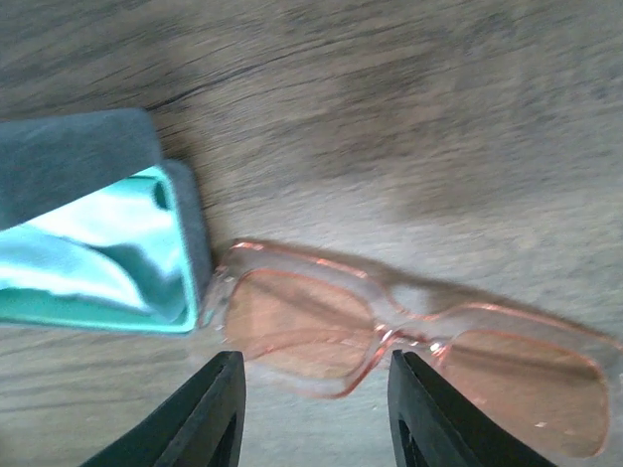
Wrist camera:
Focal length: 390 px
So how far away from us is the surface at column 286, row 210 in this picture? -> Maybe 5.5 inches.
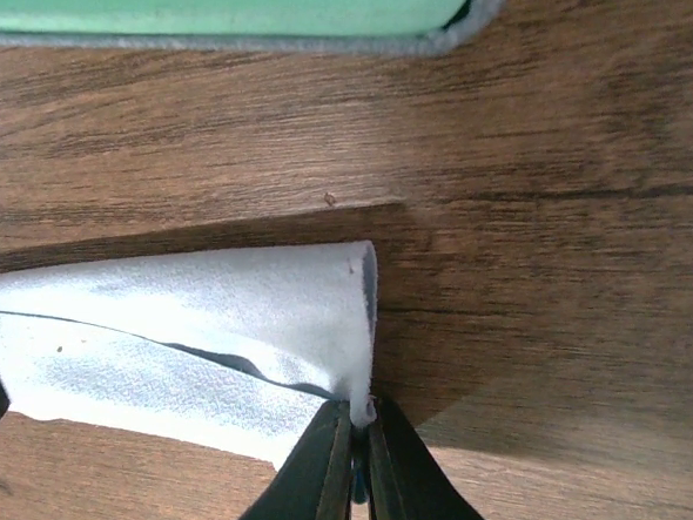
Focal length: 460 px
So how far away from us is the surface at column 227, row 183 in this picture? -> Maybe 3.2 inches.
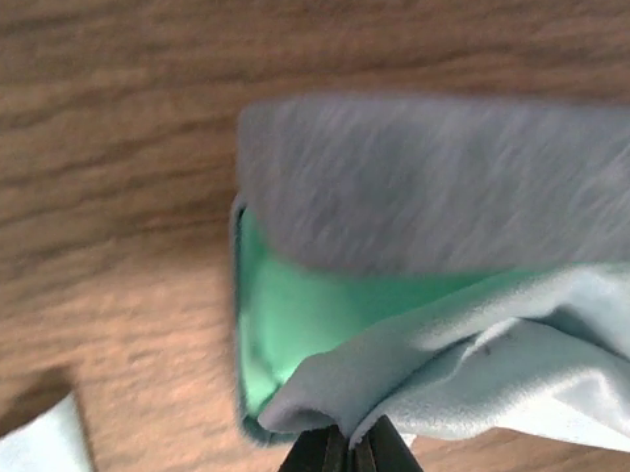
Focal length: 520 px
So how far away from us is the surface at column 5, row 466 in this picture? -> Maybe 5.0 inches.
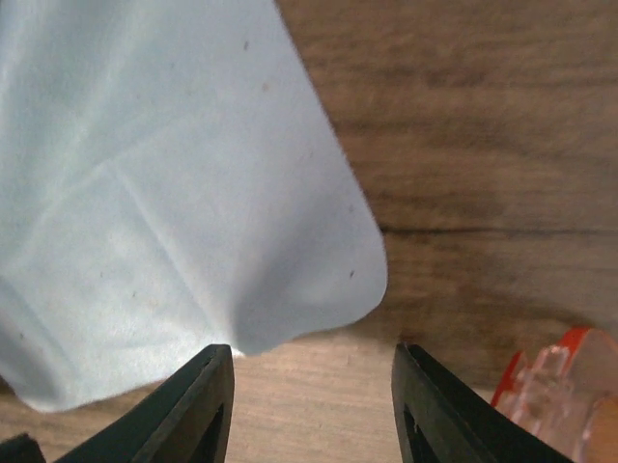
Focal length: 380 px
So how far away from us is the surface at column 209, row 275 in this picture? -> Maybe 4.0 inches.
